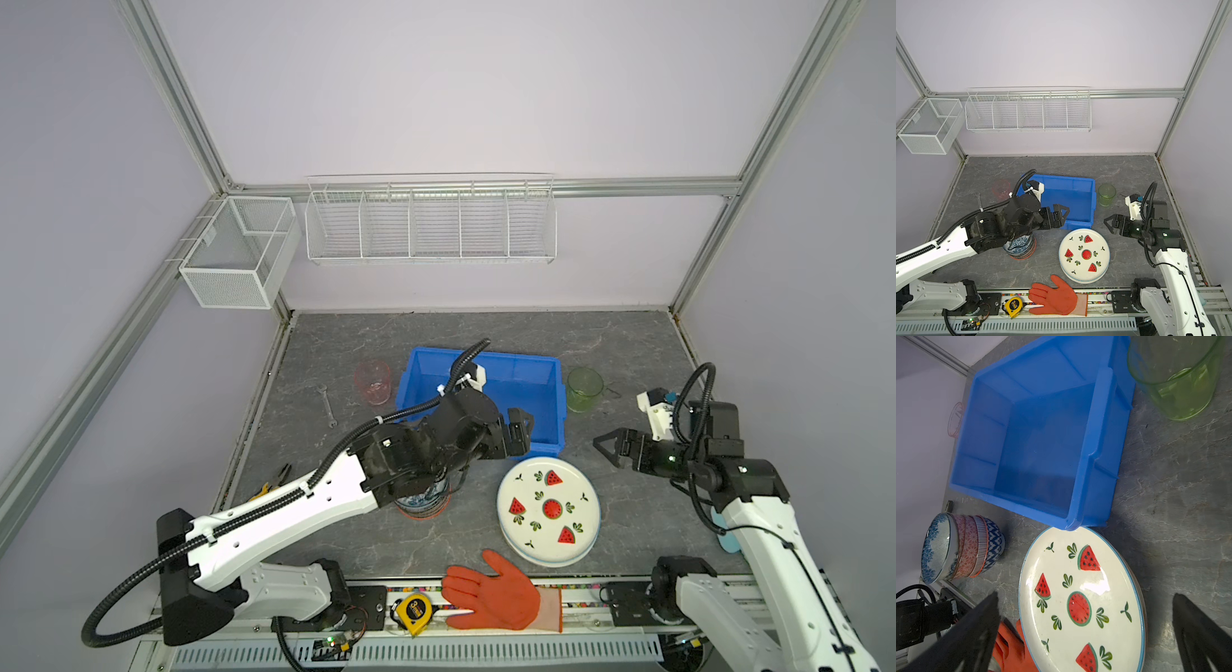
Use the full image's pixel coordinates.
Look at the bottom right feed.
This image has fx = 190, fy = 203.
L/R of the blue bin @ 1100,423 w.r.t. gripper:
Right.
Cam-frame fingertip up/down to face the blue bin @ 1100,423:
Up.
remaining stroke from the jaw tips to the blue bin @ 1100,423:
5.5 inches.
